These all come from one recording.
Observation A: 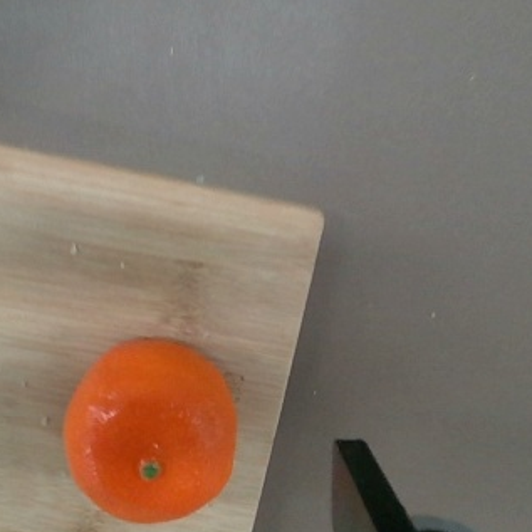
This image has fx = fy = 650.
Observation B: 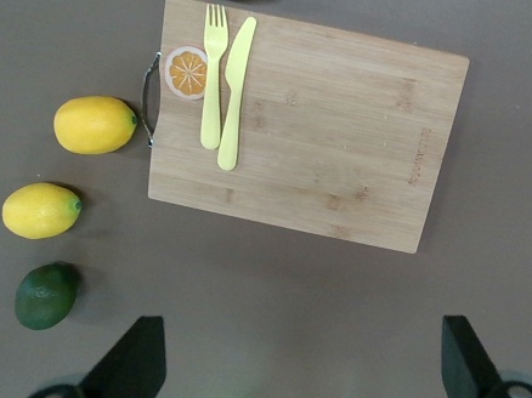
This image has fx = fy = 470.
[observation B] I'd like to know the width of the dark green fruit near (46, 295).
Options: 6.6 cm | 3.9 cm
6.6 cm
